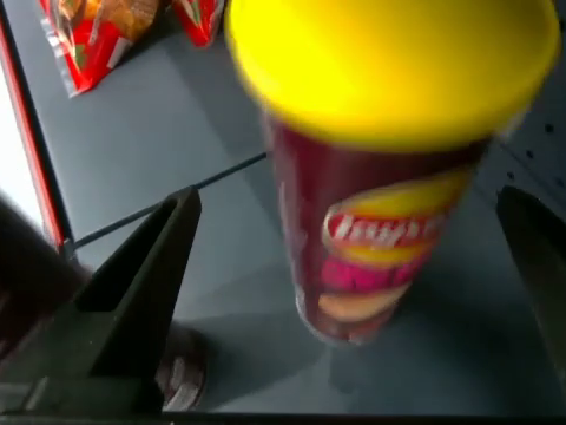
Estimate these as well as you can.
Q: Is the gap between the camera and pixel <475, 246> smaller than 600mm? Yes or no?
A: Yes
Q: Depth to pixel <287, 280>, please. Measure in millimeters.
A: 282mm
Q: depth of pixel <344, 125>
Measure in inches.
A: 2.9in
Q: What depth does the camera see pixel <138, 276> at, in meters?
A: 0.087m
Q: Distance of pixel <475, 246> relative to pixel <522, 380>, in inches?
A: 3.5in
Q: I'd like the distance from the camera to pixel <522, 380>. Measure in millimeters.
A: 224mm
